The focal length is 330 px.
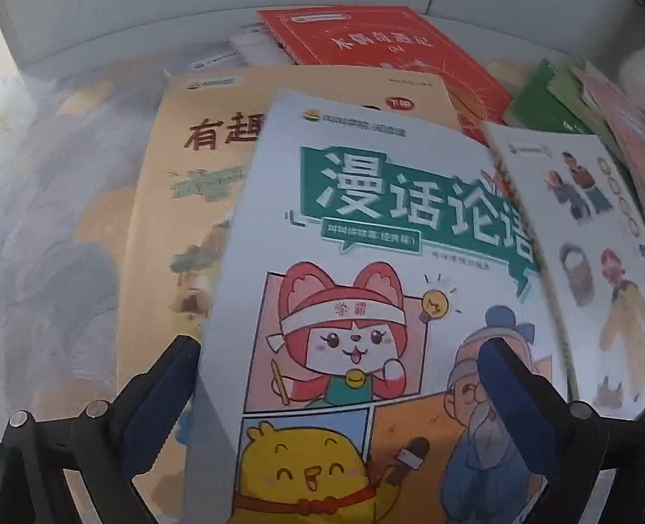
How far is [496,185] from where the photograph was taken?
162mm

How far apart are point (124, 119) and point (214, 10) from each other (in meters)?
0.176

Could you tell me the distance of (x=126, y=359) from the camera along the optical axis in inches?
4.66

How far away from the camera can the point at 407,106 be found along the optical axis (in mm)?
179

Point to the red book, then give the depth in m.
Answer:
[385, 48], 0.218 m

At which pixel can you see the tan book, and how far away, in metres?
(171, 209), 0.146 metres

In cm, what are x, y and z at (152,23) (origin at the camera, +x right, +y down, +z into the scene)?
(-18.1, -24.1, 23.9)

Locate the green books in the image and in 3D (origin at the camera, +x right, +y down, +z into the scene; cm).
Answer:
(556, 102), at (22.0, -14.7, 22.4)

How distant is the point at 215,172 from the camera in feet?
0.507

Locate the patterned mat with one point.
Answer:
(37, 263)

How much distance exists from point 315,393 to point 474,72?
26.7 cm

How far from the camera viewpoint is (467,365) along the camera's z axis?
0.400ft

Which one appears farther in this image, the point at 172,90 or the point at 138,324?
the point at 172,90

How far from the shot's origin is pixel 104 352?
12.4 centimetres

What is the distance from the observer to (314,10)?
237 mm

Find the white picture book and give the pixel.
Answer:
[605, 263]

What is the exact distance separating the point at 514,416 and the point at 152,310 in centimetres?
14.1

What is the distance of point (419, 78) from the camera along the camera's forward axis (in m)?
0.193

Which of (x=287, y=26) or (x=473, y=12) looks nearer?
(x=287, y=26)

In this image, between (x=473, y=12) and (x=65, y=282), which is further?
(x=473, y=12)

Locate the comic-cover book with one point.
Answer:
(369, 316)

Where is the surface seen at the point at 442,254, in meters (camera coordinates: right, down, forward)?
(0.052, -0.003, 0.137)

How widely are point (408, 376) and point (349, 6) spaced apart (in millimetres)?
317
